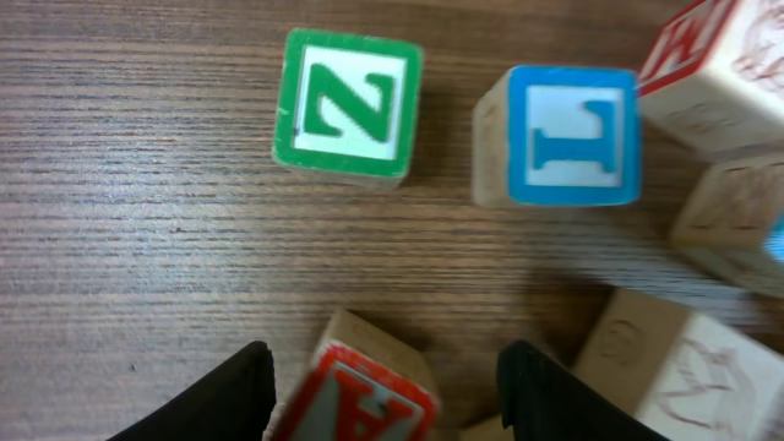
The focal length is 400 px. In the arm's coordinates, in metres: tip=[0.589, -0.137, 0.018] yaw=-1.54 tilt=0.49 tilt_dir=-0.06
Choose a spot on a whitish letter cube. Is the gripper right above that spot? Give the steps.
Whitish letter cube: at (352, 74)
Going straight down, the gripper lands at: (389, 362)
Error right in the picture: about -0.009 m
Error up in the picture: about 0.066 m
Picture right, in the arm's axes = (cos(yaw), sin(yaw)) = (cos(-1.54), sin(-1.54)) = (0.031, -1.000)
Picture up, in the arm's axes = (-sin(yaw), cos(yaw)) = (1.000, 0.031)
Move = error right * picture right + error up * picture up = -0.009 * (0.031, -1.000) + 0.066 * (1.000, 0.031) = (0.066, 0.011) m
Goal = tip + move = (0.589, -0.137) + (0.066, 0.011) = (0.655, -0.126) m
Length of the move = sqrt(0.066^2 + 0.011^2) = 0.067 m
Lined up (within 0.02 m)? 0.067 >= 0.02, so no
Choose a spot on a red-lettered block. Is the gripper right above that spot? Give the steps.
Red-lettered block: at (712, 75)
Going straight down, the gripper lands at: (389, 362)
Error right in the picture: about 0.075 m
Error up in the picture: about 0.068 m
Picture right, in the arm's axes = (cos(yaw), sin(yaw)) = (cos(-1.54), sin(-1.54)) = (0.031, -1.000)
Picture up, in the arm's axes = (-sin(yaw), cos(yaw)) = (1.000, 0.031)
Move = error right * picture right + error up * picture up = 0.075 * (0.031, -1.000) + 0.068 * (1.000, 0.031) = (0.070, -0.073) m
Goal = tip + move = (0.589, -0.137) + (0.070, -0.073) = (0.659, -0.210) m
Length of the move = sqrt(0.070^2 + (-0.073)^2) = 0.101 m
Lined up (within 0.02 m)? 0.101 >= 0.02, so no
